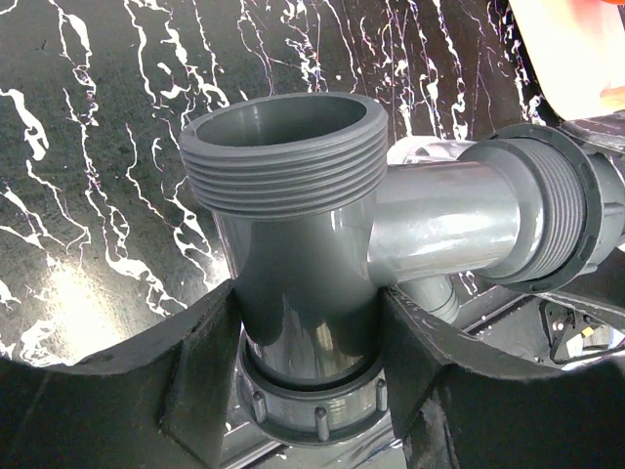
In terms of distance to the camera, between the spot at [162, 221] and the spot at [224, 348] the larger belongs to the spot at [162, 221].
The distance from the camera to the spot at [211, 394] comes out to 10.3cm.
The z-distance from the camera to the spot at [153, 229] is 31.9cm.
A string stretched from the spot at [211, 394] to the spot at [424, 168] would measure 9.6cm.
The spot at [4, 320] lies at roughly 27.9cm from the camera.
